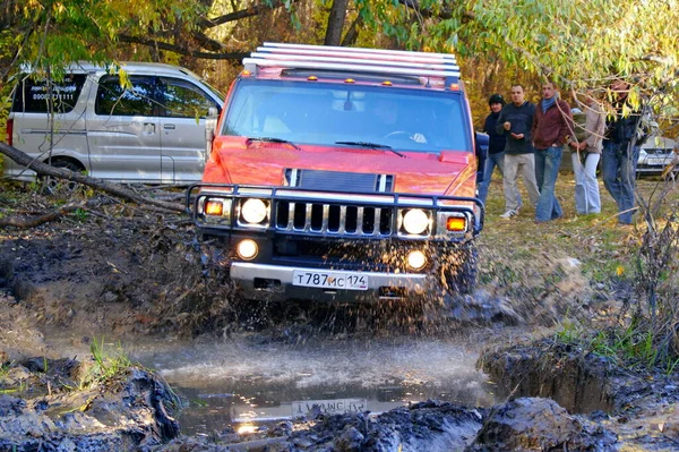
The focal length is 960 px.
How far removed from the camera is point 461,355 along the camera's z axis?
655 cm

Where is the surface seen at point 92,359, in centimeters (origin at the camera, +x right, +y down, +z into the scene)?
(-153, 83, 596)

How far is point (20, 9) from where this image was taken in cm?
924

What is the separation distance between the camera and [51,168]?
31.4 ft

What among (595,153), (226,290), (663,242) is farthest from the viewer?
(595,153)

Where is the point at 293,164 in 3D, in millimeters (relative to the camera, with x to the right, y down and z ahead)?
(-318, -425, 6695)

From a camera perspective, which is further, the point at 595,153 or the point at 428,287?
the point at 595,153

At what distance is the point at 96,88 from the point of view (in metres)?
14.1

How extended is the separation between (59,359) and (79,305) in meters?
1.61

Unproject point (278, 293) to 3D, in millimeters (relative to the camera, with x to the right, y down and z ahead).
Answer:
(-405, 454, 6441)

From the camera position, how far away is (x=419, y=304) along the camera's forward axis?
6.67m

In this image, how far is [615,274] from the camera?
9.12 meters

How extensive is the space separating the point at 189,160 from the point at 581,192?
5753 mm

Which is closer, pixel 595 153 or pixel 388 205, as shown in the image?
pixel 388 205

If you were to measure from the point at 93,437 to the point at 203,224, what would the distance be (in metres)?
2.46

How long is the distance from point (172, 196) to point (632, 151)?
490 cm

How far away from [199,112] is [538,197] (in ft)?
16.8

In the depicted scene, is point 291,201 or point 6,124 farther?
point 6,124

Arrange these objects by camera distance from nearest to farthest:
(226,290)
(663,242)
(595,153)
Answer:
(663,242), (226,290), (595,153)

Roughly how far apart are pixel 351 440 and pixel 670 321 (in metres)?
2.39

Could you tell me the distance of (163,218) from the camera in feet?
29.2

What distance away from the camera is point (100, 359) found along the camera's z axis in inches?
213

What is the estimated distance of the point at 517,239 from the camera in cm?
1140
